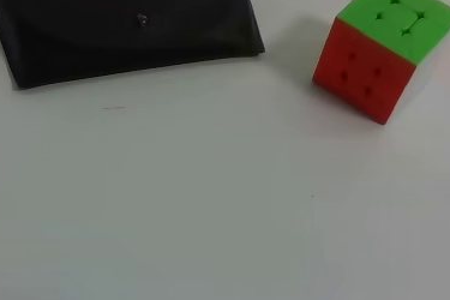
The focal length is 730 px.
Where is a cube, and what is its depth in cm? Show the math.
Location: (385, 35)
Opposite edges: (337, 16), (423, 70)
Size in pixels = sqrt((423 - 337)^2 + (70 - 16)^2) = 102 px
True size ≈ 5.6 cm
Depth = focal length * true size / size in pixels = 730 * 5.6 / 102 = 40.1 cm
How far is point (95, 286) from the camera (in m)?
0.38
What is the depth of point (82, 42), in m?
0.45
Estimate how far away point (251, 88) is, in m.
0.46
